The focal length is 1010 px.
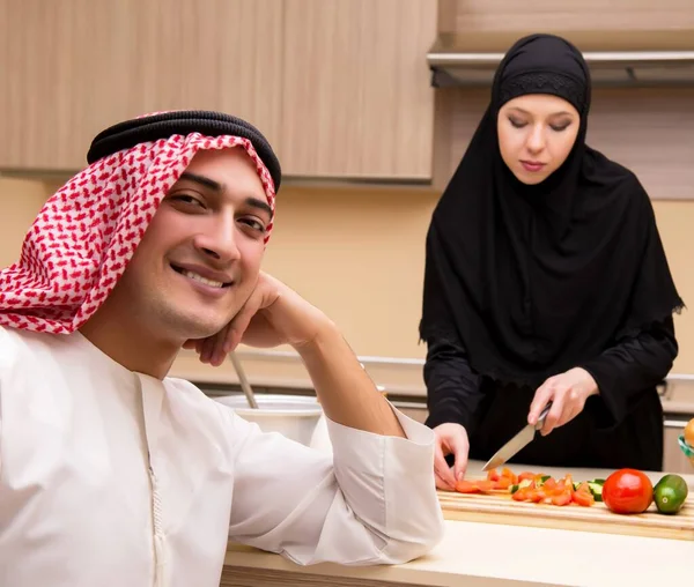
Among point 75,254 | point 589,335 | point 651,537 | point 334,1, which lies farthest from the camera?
point 334,1

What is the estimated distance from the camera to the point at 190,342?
1225 mm

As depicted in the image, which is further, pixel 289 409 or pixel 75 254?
pixel 289 409

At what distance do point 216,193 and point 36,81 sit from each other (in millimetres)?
2534

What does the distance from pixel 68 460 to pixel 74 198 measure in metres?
0.27

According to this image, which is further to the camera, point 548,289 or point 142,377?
point 548,289

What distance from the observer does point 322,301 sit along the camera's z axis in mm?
3520

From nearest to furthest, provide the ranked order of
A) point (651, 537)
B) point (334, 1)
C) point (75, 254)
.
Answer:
point (75, 254), point (651, 537), point (334, 1)

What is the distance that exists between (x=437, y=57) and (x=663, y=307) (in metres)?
1.33

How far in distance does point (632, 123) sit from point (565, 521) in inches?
84.0

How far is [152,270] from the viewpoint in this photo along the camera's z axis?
1.04 metres

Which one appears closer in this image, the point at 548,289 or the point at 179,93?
the point at 548,289

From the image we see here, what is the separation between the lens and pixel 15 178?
3.61 metres

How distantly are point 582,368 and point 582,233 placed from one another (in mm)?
370

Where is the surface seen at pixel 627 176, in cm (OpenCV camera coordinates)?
(57, -24, 206)

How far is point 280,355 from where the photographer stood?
3396 millimetres

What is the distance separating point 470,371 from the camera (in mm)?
1899

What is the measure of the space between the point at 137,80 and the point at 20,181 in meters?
0.75

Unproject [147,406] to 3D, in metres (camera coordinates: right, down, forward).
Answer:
(-0.21, 0.12, 1.07)

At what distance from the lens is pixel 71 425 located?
3.18ft

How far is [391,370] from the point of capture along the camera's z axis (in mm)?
3398

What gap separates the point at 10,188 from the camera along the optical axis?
377 cm

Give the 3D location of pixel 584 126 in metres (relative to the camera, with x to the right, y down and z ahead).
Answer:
(0.48, -0.34, 2.04)
